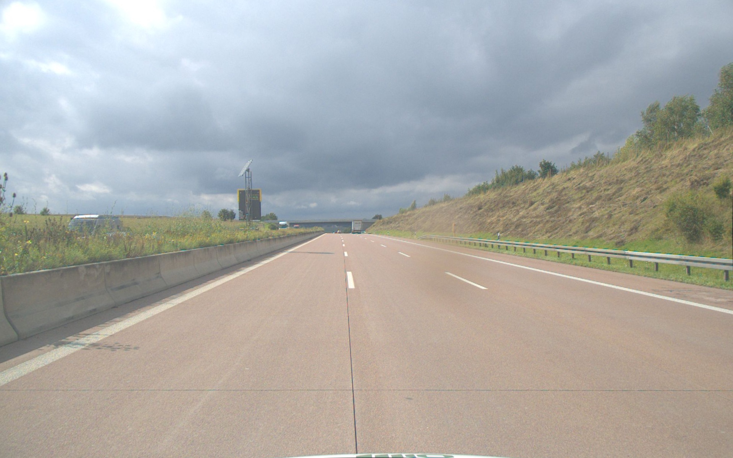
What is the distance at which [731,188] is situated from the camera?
30218 mm

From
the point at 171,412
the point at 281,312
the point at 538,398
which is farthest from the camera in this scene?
the point at 281,312

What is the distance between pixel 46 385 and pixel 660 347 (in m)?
7.21

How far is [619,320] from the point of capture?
10.5 metres

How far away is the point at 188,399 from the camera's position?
544 cm

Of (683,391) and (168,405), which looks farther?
(683,391)

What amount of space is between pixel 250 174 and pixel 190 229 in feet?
61.4

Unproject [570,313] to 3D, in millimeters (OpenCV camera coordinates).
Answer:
(3571, 1524, 11122)

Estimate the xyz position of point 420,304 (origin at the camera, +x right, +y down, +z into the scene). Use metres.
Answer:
(0.96, 1.52, 12.31)

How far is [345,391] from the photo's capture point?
5830mm

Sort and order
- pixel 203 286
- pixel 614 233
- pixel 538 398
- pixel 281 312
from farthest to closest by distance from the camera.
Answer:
pixel 614 233
pixel 203 286
pixel 281 312
pixel 538 398

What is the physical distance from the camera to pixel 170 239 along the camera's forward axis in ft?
57.3

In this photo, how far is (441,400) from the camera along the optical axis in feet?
17.7

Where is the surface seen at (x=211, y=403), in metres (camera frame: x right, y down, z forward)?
(-1.39, 1.47, 5.34)

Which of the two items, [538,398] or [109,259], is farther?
[109,259]

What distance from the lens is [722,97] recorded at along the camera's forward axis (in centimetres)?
4654

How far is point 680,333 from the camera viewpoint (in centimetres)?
908

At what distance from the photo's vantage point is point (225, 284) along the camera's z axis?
636 inches

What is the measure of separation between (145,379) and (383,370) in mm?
2431

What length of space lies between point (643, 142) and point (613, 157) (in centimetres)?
756

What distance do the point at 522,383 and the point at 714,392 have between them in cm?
177

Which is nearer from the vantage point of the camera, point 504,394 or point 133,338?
point 504,394

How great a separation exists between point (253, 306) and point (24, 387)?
6053mm
